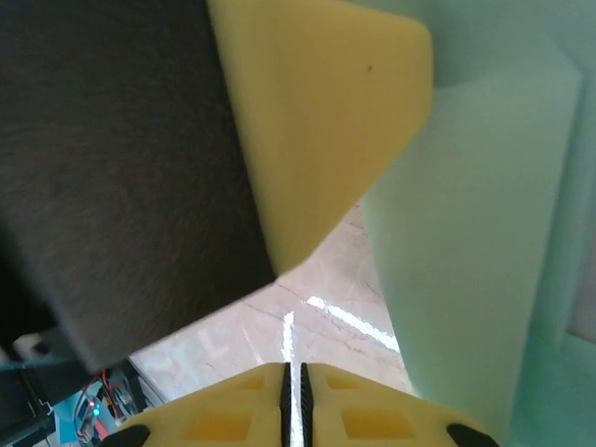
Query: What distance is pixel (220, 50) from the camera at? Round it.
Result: Approximately 0.04 m.
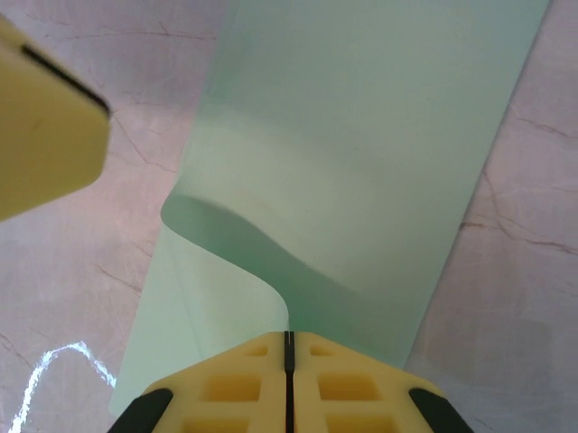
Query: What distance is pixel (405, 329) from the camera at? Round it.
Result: Approximately 0.10 m.
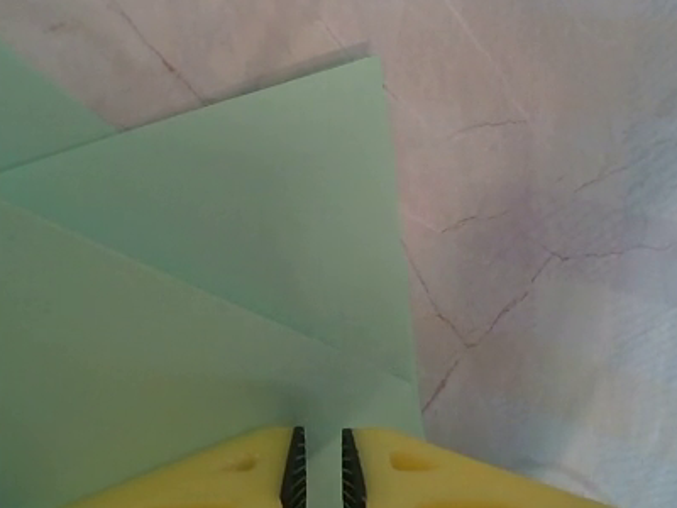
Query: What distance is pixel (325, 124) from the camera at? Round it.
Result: Approximately 0.09 m.
